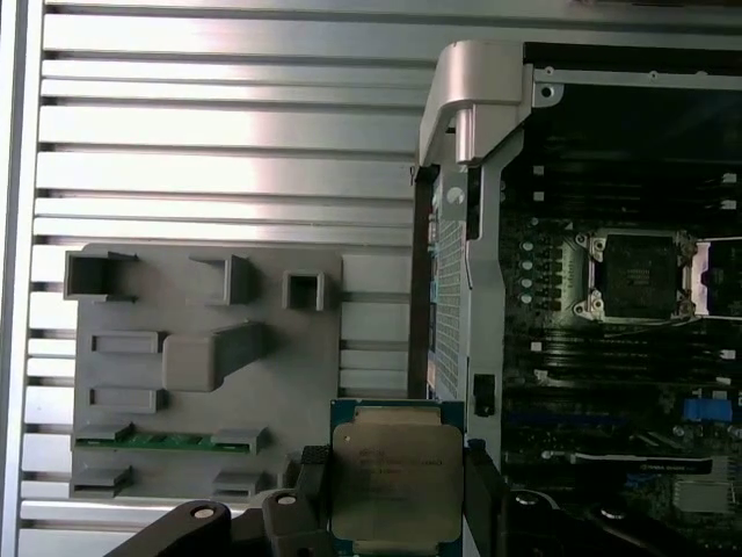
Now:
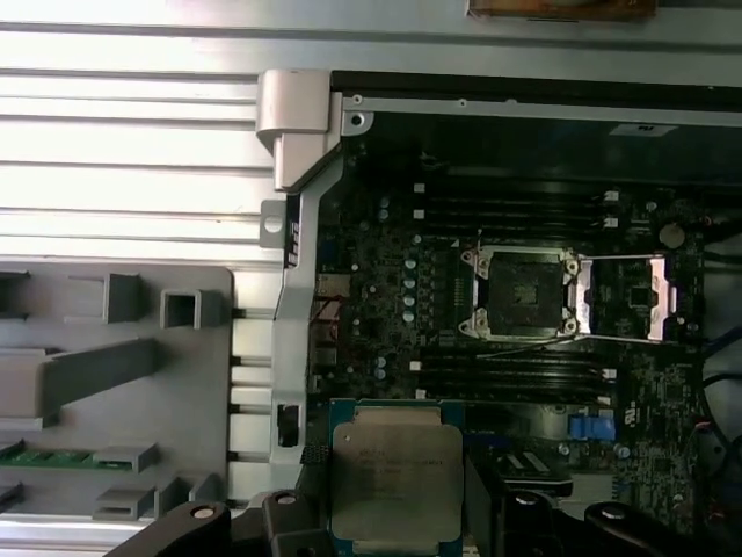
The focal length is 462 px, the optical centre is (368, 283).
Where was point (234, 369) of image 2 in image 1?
[343, 353]
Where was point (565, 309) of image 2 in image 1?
[679, 291]
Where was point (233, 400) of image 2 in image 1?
[342, 384]
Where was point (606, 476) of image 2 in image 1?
[721, 457]
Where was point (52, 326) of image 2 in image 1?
[162, 309]
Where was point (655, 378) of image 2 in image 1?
out of view
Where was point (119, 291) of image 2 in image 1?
[237, 273]
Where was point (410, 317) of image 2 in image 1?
[528, 299]
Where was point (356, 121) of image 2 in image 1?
[546, 93]
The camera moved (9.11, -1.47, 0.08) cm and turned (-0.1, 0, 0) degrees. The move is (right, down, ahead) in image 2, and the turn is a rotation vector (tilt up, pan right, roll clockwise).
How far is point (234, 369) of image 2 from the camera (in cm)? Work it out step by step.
Same point in image 1: (343, 353)
Lens distortion: small
With the camera's turn undone = (343, 353) rotated by (0.1, 0, 0) degrees = (343, 352)
Parallax in x = 343 - 234 = 109 px
Pixels from centre = 343 - 368 = -25 px
Depth = (focal length * move right - pixels from centre * move ahead) / parallax = (462 * 9.11 - (-25) * 0.08) / 109 = (4208.82 - (-2)) / 109 = 4210.82 / 109 = 38.6 cm
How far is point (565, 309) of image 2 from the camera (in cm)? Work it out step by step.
Same point in image 1: (679, 291)
Lens distortion: small
With the camera's turn undone = (679, 291) rotated by (0.1, 0, 0) degrees = (679, 290)
Parallax in x = 679 - 565 = 114 px
Pixels from centre = 679 - 368 = 311 px
Depth = (focal length * move right - pixels from centre * move ahead) / parallax = (462 * 9.11 - 311 * 0.08) / 114 = (4208.82 - 24.88) / 114 = 4183.94 / 114 = 36.7 cm
